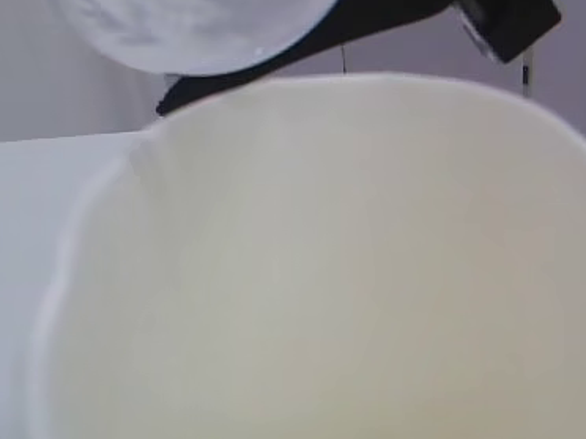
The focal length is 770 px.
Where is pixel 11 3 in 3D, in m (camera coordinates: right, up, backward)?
(-0.348, 0.268, -1.008)

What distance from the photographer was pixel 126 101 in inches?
55.46

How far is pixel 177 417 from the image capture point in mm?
107

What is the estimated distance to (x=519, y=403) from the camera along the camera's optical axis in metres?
0.11

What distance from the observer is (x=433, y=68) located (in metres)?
1.75

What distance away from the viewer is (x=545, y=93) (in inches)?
73.97

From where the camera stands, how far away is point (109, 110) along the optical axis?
4.344 feet

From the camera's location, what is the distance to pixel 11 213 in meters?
0.52

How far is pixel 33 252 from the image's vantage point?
0.47 m

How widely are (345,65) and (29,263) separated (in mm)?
1337

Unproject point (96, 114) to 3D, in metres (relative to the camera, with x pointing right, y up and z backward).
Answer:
(-0.310, 0.167, -1.269)

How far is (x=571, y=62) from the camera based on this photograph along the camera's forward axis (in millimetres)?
1838

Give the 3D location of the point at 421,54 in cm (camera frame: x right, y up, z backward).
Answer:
(28.8, 37.1, -172.8)
